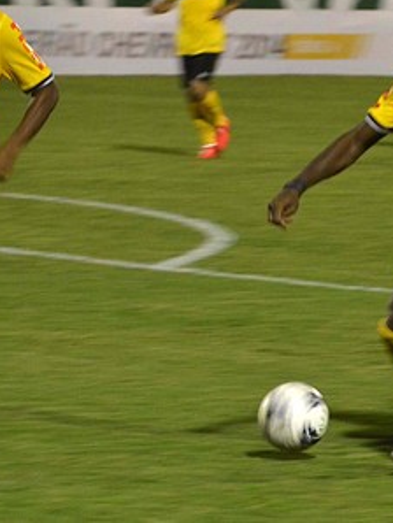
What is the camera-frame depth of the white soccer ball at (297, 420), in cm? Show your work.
Edges: (257, 416), (330, 416)
True span parallel to the image plane ≈ 28.0 cm
Span in the image = 330 - 257 = 73 px
Focal length ≈ 3910 px
Depth = focal length * true span / span in the image = 3910 * 28.0 / 73 = 1499.7 cm
